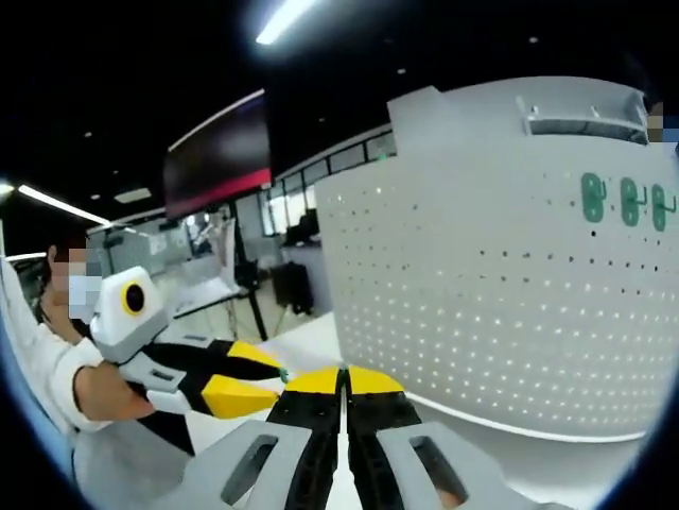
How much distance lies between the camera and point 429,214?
23.8cm

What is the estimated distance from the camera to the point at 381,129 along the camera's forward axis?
3.32 metres

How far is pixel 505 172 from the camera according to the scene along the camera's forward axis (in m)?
0.16

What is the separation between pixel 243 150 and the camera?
1.927ft

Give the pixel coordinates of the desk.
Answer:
[530, 469]

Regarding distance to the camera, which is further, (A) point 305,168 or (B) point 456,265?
(A) point 305,168

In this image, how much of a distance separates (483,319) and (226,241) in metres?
0.84

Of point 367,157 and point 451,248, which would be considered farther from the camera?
point 367,157

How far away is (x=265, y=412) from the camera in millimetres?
317

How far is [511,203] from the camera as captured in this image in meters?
0.17

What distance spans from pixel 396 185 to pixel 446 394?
305mm

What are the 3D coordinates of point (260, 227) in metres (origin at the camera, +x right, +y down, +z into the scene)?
(-2.055, -0.859, 5.277)

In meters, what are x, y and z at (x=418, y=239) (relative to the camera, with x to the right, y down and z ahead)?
(0.089, -0.027, 0.256)

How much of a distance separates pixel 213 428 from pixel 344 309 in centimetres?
33.6

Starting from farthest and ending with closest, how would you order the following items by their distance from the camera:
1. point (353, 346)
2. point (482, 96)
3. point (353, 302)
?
point (482, 96), point (353, 346), point (353, 302)

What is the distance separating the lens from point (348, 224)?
0.34 metres

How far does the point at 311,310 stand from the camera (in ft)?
8.96

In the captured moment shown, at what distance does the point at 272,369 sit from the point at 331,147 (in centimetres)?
469.3
